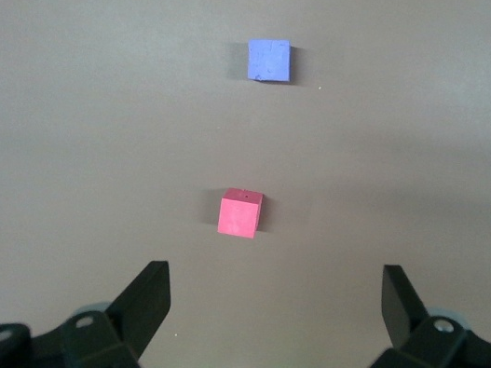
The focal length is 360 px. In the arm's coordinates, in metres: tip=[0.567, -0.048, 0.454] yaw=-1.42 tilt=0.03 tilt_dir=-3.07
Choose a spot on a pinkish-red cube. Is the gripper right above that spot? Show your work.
Pinkish-red cube: pixel (238, 212)
Where the gripper would land: (294, 152)
Offset right in the picture ≈ -0.089 m
Offset up in the picture ≈ -0.090 m
Picture right, in the arm's axes = (cos(yaw), sin(yaw)) = (cos(-1.42), sin(-1.42)) = (0.150, -0.989)
Picture up, in the arm's axes = (-sin(yaw), cos(yaw)) = (0.989, 0.150)
Move = offset right × picture right + offset up × picture up = -0.089 × (0.150, -0.989) + (-0.090) × (0.989, 0.150) = (-0.102, 0.075) m
Target = tip + move = (0.567, -0.048) + (-0.102, 0.075) = (0.465, 0.027) m
Distance to move = √((-0.102)² + 0.075²) = 0.127 m
Lined up (within 0.02 m)? 0.127 ≥ 0.02, so no
